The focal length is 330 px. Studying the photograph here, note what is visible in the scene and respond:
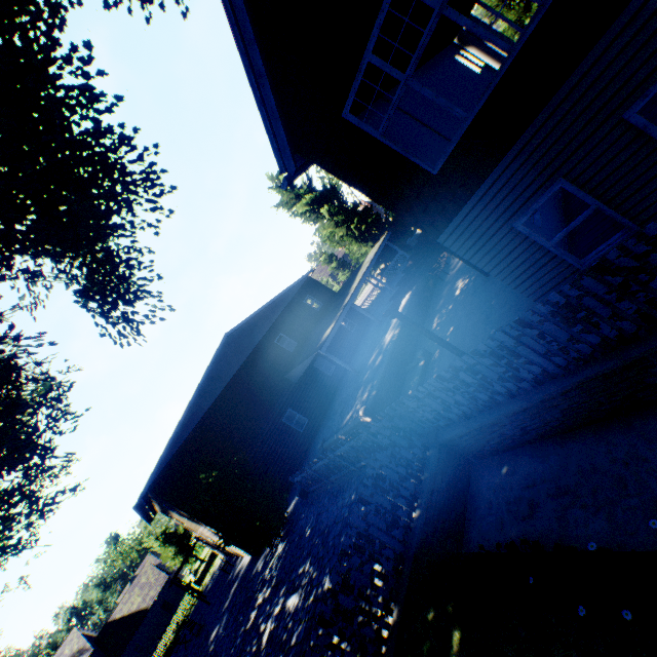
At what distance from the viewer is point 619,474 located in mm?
4609

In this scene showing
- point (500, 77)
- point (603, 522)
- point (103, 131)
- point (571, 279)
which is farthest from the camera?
point (103, 131)

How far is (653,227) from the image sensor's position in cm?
340

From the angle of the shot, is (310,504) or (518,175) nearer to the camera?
(518,175)

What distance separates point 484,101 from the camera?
16.9 feet

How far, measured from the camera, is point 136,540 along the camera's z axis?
252 ft

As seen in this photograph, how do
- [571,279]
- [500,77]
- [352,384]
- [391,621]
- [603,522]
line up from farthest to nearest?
1. [352,384]
2. [571,279]
3. [391,621]
4. [500,77]
5. [603,522]

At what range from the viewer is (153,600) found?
158ft

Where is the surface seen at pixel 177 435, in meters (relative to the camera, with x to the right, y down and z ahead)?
(-8.94, 6.33, 19.39)

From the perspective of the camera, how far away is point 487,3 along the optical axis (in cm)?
3259

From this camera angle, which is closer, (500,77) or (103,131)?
(500,77)

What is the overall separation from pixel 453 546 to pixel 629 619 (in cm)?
392

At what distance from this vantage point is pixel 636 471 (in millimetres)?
4434

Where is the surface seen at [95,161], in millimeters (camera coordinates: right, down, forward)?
(-7825, -5614, 11055)

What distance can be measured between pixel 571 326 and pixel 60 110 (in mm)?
15470

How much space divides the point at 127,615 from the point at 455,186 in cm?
6915

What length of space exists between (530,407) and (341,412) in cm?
1422

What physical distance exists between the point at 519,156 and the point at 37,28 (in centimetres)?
1457

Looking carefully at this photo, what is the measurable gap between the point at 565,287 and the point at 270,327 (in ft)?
75.0

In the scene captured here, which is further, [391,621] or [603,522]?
[391,621]

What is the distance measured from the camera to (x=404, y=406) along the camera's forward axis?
7.40 m

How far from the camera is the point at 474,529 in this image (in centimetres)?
645

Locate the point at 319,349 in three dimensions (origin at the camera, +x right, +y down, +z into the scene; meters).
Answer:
(-0.53, 1.28, 19.98)
